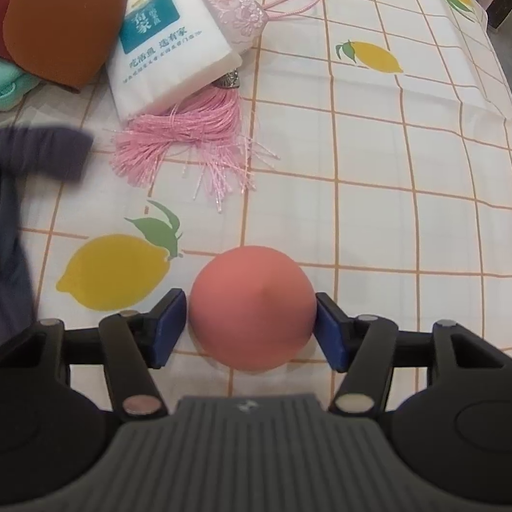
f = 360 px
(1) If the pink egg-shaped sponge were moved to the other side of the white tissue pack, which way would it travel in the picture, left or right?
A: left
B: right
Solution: A
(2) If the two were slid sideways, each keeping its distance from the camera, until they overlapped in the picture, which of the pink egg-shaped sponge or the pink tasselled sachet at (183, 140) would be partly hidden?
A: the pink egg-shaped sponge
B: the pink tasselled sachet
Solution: B
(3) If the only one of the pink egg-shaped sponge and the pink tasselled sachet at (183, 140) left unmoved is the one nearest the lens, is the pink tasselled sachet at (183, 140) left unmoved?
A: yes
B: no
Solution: B
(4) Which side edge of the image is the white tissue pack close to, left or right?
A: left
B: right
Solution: A
